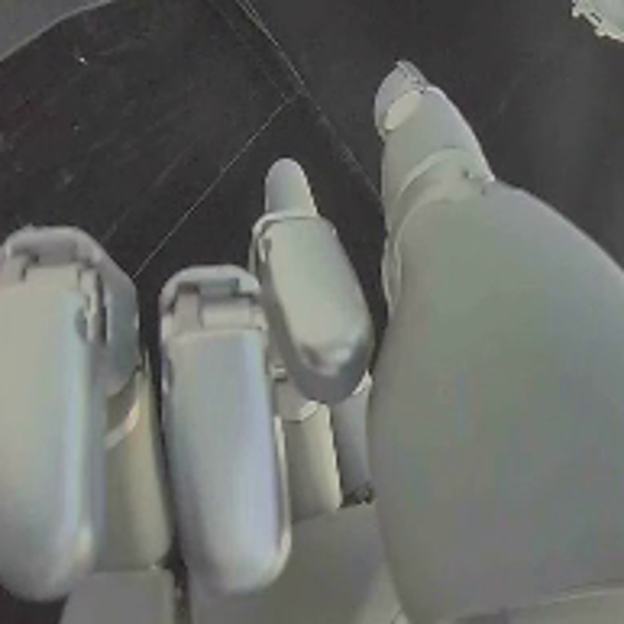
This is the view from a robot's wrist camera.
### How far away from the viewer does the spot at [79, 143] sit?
682mm.

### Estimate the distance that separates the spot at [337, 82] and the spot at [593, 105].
649mm.

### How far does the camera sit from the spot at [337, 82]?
900mm.

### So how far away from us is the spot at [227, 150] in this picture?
822mm.

